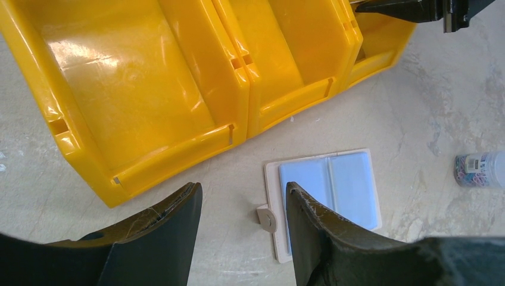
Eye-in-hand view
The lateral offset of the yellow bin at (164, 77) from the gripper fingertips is 8 cm left.
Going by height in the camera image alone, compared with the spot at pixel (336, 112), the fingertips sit lower.
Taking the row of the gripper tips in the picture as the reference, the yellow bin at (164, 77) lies above it.
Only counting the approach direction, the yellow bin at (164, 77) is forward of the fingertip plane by 12 cm.
